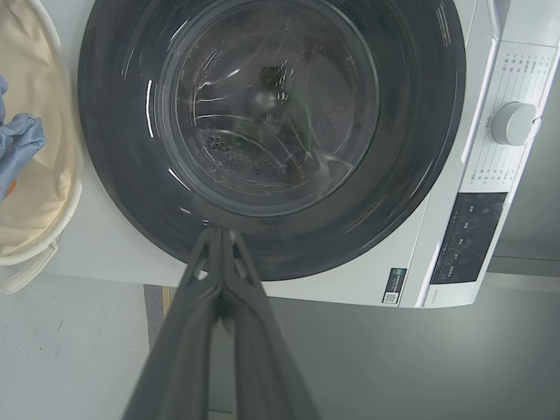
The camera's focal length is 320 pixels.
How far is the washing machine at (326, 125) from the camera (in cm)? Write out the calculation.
Real size ~ 62.8 cm
Edge pixels: (78, 101), (530, 145)
Apparent size = sqrt((530 - 78)**2 + (145 - 101)**2) = 454 px
Distance from the camera = focal length * real size / apparent size = 320 * 62.8 / 454 = 44.3 cm
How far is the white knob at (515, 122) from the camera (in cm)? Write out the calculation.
Real size ~ 5.5 cm
Edge pixels: (512, 145), (519, 102)
Apparent size = sqrt((519 - 512)**2 + (145 - 102)**2) = 44 px
Distance from the camera = focal length * real size / apparent size = 320 * 5.5 / 44 = 40.0 cm
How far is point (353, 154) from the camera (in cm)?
46.0
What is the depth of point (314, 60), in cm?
44.3
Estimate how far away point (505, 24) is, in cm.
37.3
